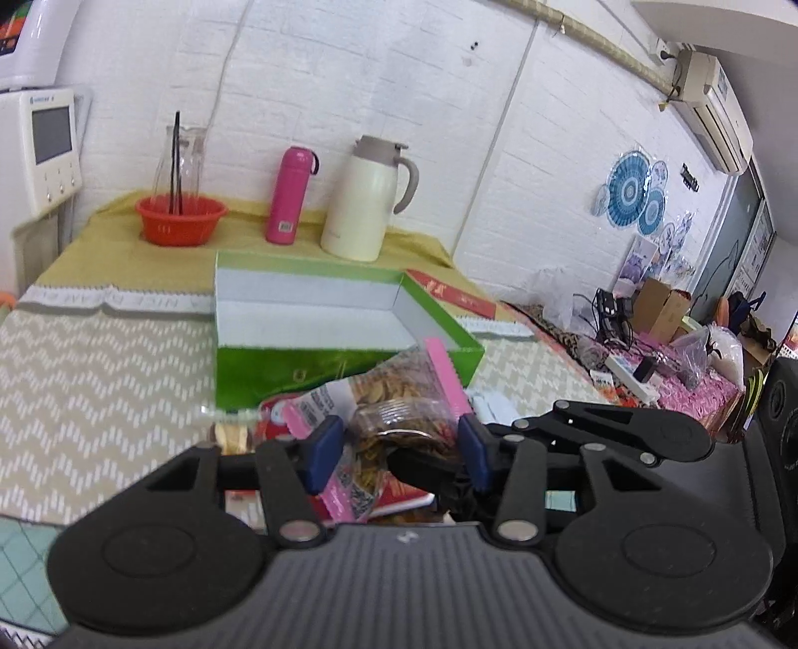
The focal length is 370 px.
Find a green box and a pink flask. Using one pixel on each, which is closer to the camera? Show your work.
Green box: at (295, 323), depth ~ 45.4 cm
Pink flask: at (300, 163), depth ~ 64.4 cm
Depths: 45.4 < 64.4
Closer to the camera: green box
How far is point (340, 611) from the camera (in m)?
0.04
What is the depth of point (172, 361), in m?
0.32
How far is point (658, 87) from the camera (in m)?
0.91
